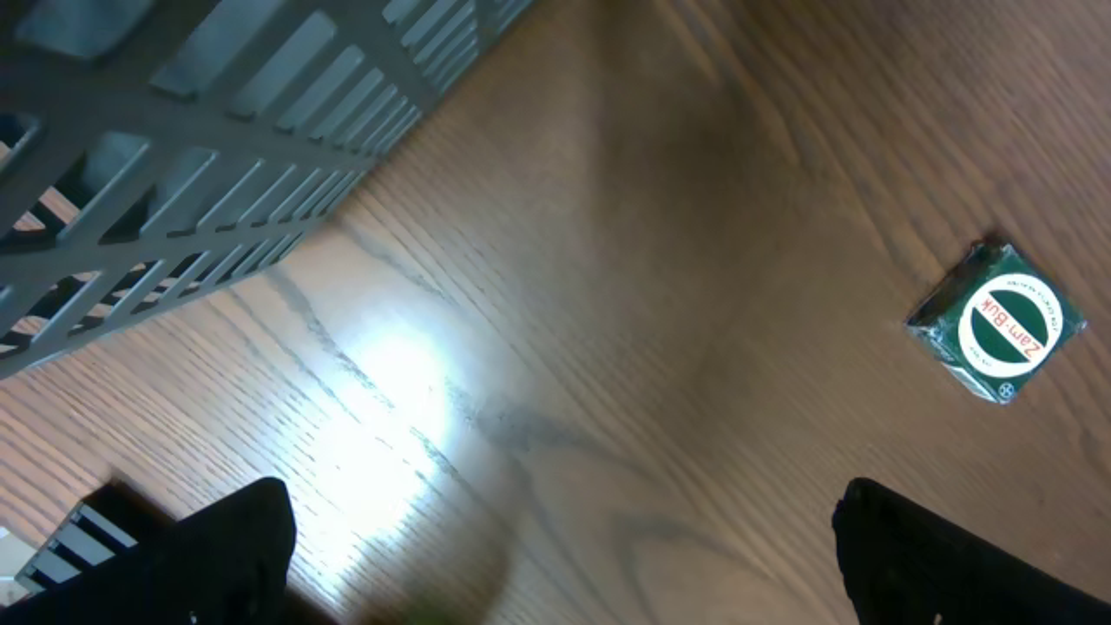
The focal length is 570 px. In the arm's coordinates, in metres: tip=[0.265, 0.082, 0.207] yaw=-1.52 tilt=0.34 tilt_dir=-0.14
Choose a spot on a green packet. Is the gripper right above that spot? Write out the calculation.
Green packet: pixel (997, 320)
Spot straight below the gripper: (531, 328)
Gap right in the image ≈ 0.250 m
Gap up in the image ≈ 0.008 m
Image right, in the arm's axes = (cos(yaw), sin(yaw)) = (cos(-1.52), sin(-1.52)) = (0.051, -0.999)
Image up, in the arm's axes = (-sin(yaw), cos(yaw)) = (0.999, 0.051)
Move = gap right × image right + gap up × image up = 0.250 × (0.051, -0.999) + 0.008 × (0.999, 0.051) = (0.021, -0.249) m
Target = tip + move = (0.265, 0.082) + (0.021, -0.249) = (0.286, -0.167) m
Length of the move = √(0.021² + (-0.249)²) = 0.250 m
Lined up (within 0.02 m)? 0.250 ≥ 0.02, so no
